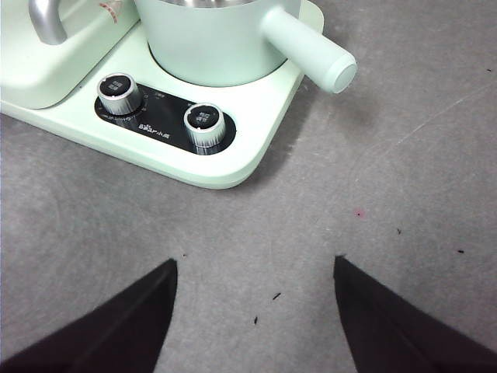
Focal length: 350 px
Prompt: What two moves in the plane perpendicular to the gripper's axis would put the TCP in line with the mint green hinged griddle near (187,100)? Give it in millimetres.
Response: 62 millimetres to the left, 28 millimetres up

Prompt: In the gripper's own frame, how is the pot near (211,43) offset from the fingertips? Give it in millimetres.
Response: 36 millimetres to the left, 77 millimetres up, 208 millimetres forward

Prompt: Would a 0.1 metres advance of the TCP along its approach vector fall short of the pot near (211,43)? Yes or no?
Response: Yes

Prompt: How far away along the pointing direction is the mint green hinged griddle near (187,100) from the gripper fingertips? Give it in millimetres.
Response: 226 millimetres

